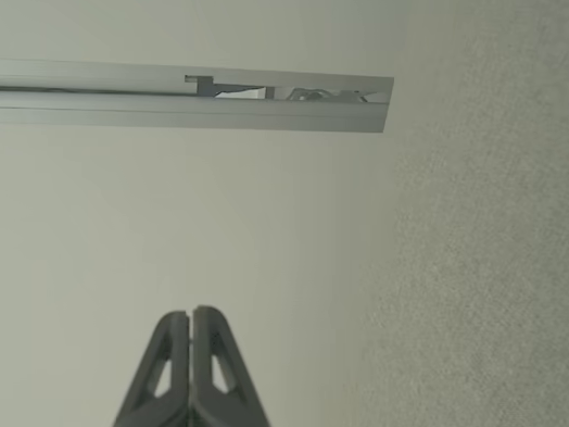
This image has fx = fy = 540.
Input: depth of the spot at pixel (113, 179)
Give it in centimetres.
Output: About 67.9 centimetres from the camera.
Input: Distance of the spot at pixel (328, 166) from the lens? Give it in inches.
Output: Around 27.5 inches.
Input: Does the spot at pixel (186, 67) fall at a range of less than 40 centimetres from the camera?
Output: No
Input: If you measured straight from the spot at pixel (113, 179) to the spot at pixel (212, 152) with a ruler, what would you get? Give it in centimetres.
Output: Straight line: 13.3 centimetres.
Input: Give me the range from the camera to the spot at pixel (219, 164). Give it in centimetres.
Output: The depth is 69.4 centimetres.
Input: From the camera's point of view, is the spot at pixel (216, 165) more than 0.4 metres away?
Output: Yes
